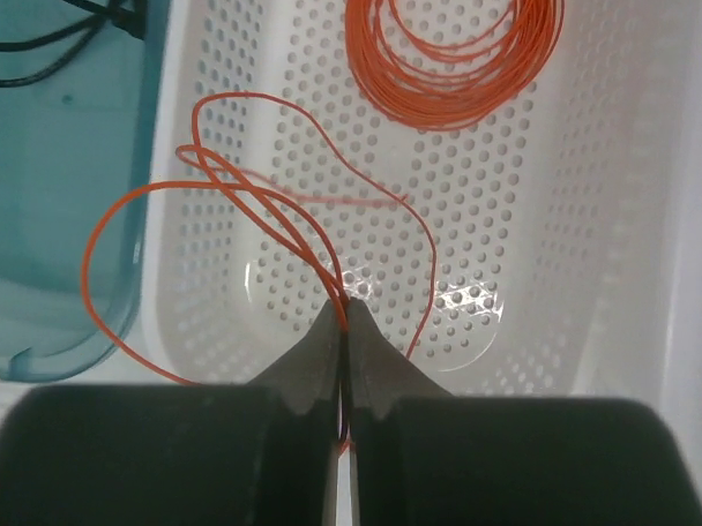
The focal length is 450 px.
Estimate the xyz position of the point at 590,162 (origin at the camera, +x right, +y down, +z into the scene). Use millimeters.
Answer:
(131, -55, 247)

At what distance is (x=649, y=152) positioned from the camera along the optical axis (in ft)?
0.593

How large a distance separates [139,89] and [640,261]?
33.4 cm

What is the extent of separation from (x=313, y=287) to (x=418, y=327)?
7.8 centimetres

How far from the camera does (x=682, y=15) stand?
16.4 centimetres

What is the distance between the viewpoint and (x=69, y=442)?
0.031 metres

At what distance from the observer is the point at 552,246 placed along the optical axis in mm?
273

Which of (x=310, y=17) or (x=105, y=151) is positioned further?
(x=105, y=151)

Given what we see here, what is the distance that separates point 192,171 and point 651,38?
237 mm

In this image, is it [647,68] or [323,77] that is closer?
[647,68]

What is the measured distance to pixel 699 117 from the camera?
15.3cm

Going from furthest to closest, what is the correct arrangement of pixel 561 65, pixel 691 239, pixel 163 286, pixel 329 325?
pixel 561 65 → pixel 163 286 → pixel 691 239 → pixel 329 325

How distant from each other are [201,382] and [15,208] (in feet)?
0.748

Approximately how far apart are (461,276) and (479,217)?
4.1 centimetres

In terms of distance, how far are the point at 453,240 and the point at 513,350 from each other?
0.081m

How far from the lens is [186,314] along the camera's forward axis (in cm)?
27.0

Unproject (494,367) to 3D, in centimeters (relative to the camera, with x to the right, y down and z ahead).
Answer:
(9.6, 7.0, 30.1)

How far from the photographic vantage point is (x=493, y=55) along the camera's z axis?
28.9 cm

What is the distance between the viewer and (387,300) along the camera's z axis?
31.3cm

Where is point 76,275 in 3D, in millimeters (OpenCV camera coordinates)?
(-213, 9, 345)

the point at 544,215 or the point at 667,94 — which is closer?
the point at 667,94

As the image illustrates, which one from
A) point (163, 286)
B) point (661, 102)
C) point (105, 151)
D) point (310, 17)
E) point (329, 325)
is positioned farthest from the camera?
point (105, 151)

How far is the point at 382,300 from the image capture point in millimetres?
313
